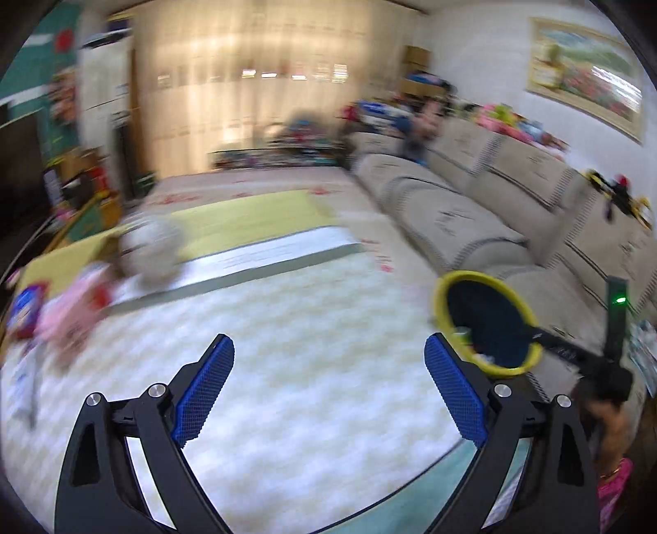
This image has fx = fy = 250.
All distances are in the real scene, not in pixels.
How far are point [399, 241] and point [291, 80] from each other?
It's about 2.09 m.
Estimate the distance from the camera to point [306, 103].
About 2.29 m from the camera.
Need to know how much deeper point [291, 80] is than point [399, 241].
0.67 m, approximately.
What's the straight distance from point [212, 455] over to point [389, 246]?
Looks like 1.33 m.
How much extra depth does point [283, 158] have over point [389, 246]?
Roughly 0.92 m farther from the camera.
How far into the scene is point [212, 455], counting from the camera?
It's roughly 0.15 m from the lens.
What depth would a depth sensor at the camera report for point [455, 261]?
Its depth is about 1.01 m.
